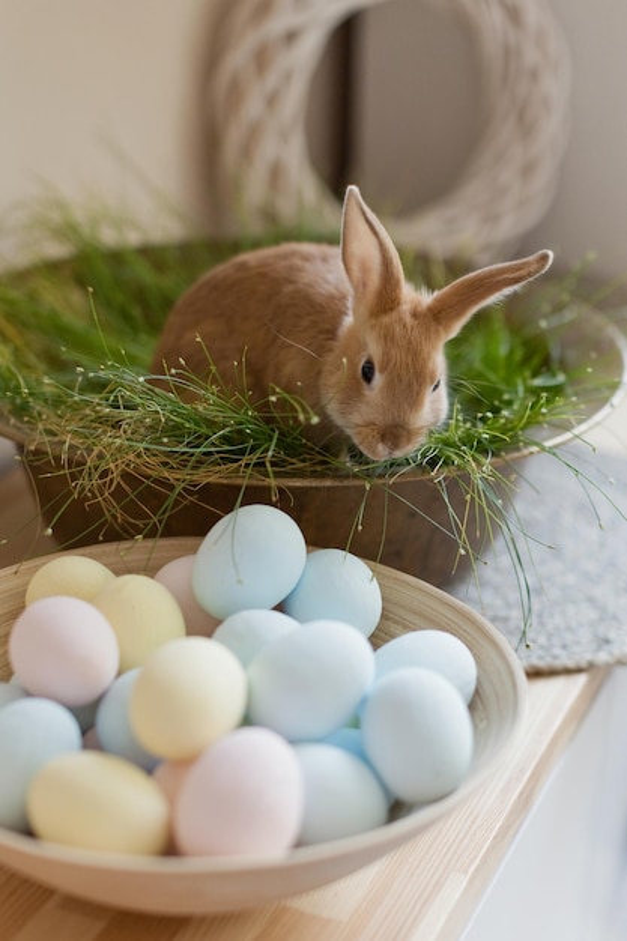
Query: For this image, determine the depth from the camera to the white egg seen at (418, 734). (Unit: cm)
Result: 67.0 centimeters from the camera.
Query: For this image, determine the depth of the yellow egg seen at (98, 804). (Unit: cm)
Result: 64.1 centimeters from the camera.
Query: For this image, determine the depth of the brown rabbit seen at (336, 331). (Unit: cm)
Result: 90.6 centimeters from the camera.
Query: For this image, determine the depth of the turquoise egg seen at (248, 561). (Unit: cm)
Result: 74.7 centimeters from the camera.
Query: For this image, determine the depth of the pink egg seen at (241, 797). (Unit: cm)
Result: 63.2 centimeters from the camera.
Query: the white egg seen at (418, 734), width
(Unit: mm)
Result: That'd be about 42 millimeters.
